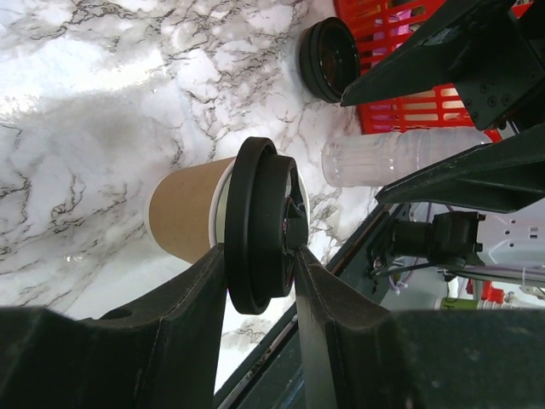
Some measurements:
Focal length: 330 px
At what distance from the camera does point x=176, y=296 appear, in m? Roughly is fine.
0.09
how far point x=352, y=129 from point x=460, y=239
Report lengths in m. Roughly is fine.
0.23
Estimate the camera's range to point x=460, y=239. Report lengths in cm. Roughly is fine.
50
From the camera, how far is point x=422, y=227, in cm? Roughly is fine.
56
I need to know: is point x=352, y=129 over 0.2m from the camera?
yes
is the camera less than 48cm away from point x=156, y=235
yes
